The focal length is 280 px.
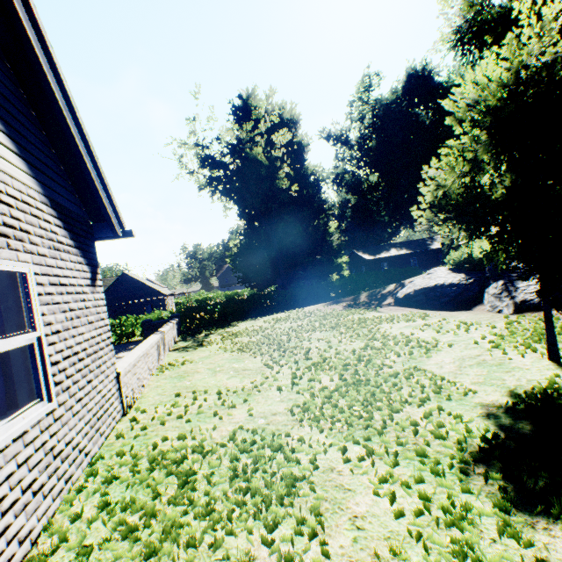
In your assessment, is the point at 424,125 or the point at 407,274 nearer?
the point at 407,274

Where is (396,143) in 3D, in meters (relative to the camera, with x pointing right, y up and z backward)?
(15.01, 17.87, -36.53)

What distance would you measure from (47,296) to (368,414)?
429 centimetres

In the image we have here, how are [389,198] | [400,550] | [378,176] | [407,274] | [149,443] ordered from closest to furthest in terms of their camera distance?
[400,550] < [149,443] < [407,274] < [389,198] < [378,176]

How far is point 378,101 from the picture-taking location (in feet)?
119

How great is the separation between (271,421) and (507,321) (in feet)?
21.1

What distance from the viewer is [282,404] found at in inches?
182

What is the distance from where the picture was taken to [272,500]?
103 inches

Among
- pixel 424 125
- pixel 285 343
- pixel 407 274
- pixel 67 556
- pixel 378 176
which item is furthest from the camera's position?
pixel 378 176

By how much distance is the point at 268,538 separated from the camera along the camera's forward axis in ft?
6.93

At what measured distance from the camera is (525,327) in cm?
632

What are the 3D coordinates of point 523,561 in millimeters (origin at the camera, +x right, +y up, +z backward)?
(1560, -1803, -1806)

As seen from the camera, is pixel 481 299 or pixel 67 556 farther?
pixel 481 299

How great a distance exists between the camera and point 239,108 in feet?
98.3

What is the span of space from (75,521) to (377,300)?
13.8 meters

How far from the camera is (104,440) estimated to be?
4156 mm

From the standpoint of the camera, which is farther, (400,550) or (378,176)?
(378,176)

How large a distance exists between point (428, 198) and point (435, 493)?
4.45 m

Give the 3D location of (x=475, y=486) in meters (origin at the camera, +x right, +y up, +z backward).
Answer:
(1.69, -1.78, -2.44)

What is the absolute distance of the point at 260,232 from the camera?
30.7 metres

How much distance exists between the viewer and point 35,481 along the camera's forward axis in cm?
262

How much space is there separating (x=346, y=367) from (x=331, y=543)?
3684mm

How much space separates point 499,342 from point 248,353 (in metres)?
6.08
